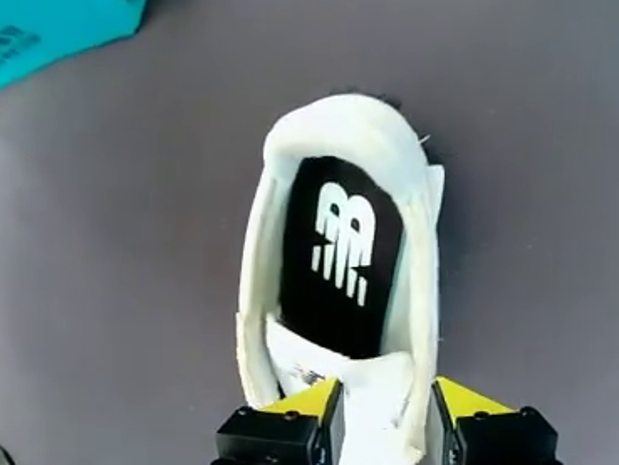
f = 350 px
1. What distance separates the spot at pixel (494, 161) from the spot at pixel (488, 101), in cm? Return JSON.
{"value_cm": 4}
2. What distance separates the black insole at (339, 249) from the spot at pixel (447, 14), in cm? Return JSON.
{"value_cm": 17}
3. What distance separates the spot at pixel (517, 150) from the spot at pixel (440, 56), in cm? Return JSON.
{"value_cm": 8}
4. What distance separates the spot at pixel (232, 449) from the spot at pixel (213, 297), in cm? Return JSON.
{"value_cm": 17}
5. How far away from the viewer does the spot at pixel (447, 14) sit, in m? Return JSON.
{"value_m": 0.19}
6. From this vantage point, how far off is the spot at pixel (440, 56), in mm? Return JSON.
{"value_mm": 191}
